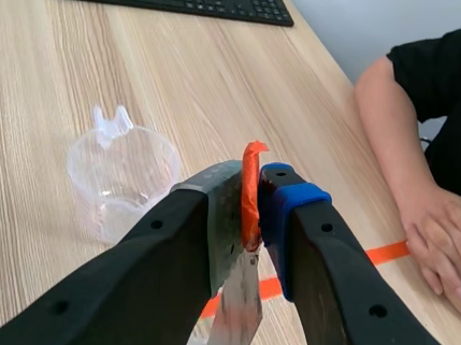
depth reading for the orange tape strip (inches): 17.3
